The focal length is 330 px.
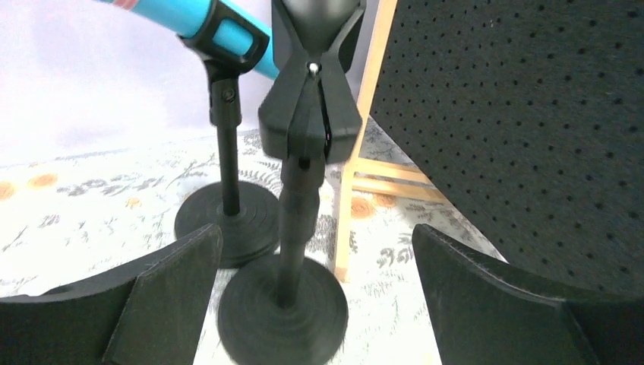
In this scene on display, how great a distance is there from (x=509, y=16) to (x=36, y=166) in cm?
51.6

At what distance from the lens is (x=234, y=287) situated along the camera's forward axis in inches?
10.90

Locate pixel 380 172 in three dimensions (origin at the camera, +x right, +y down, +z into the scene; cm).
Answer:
(6.7, -1.6, 38.9)

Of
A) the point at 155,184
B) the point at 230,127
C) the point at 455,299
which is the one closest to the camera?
the point at 455,299

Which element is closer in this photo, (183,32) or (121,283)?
(121,283)

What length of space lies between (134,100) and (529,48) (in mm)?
425

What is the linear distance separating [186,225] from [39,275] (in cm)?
12.3

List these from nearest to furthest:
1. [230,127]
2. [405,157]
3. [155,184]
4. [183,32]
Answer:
[183,32]
[230,127]
[155,184]
[405,157]

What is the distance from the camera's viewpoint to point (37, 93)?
0.35 m

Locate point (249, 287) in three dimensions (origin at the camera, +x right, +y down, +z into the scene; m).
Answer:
(-0.063, 0.086, 0.277)

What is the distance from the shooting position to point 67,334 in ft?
0.19

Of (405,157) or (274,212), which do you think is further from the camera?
(405,157)

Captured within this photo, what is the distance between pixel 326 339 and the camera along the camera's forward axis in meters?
0.26

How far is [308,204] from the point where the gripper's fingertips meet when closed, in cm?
3.5

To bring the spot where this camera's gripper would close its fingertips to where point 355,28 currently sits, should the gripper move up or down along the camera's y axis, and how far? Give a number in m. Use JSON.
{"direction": "up", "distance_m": 0.084}

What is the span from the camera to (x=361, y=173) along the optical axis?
41.9cm

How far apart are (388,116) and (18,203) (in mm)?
430

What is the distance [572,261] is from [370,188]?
21.1 cm

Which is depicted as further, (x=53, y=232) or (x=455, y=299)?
(x=53, y=232)

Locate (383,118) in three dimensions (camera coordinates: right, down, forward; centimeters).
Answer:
(8.3, -9.4, 45.2)

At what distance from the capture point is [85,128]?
39.0cm

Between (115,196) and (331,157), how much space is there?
32.7cm

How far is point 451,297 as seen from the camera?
0.10 m

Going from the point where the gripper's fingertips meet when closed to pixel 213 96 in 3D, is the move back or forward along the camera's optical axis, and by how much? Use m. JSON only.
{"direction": "forward", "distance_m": 0.073}

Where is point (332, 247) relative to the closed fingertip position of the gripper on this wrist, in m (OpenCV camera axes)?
(0.011, 0.046, 0.193)

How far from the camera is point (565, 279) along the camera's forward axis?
25.7 cm

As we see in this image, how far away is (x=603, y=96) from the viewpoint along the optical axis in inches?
9.25
